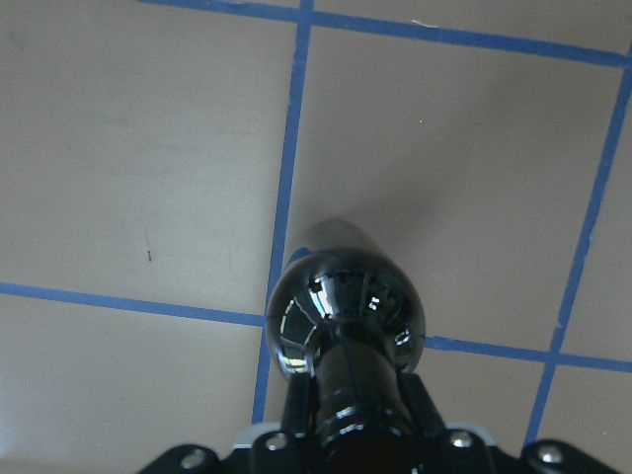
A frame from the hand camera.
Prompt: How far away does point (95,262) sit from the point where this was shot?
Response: roughly 15 in

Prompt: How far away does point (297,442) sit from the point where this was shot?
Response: roughly 5 in

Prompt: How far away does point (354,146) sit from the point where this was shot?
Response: roughly 14 in

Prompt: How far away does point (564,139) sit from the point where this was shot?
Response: roughly 14 in

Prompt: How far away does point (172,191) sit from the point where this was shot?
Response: roughly 14 in

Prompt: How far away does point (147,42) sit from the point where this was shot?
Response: roughly 13 in

